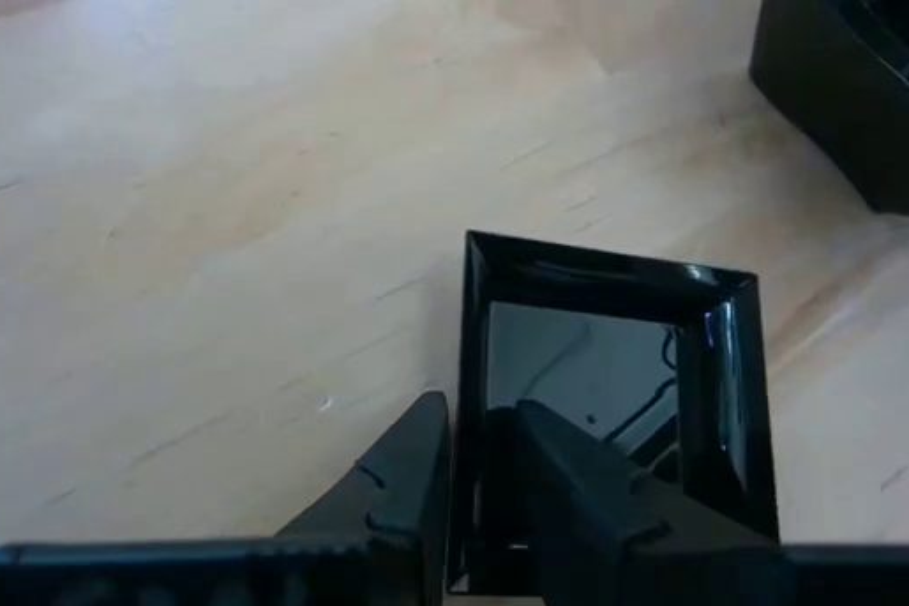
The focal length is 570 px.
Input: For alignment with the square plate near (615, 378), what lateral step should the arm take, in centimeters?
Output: right: 2.6
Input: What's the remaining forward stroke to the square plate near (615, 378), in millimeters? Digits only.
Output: 7
